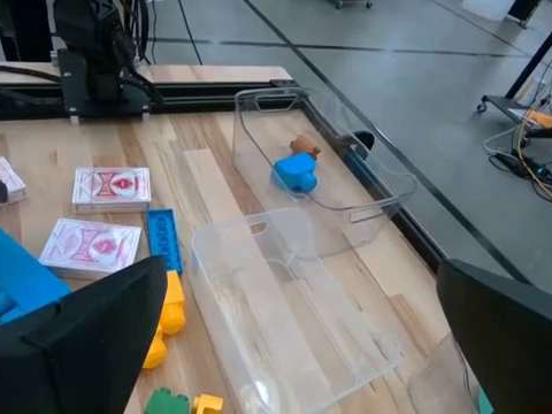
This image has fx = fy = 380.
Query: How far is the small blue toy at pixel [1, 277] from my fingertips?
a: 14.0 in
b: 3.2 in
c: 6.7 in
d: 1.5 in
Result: a: 14.0 in
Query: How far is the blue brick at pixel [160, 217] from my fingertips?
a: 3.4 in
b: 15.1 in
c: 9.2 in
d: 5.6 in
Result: b: 15.1 in
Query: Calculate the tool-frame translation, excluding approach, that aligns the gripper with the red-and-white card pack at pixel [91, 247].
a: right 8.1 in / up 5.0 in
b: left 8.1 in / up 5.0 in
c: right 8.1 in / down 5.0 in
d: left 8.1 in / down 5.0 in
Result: d: left 8.1 in / down 5.0 in
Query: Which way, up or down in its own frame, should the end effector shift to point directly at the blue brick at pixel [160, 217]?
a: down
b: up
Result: a: down
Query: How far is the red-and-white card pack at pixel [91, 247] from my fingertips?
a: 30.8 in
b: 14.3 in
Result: b: 14.3 in
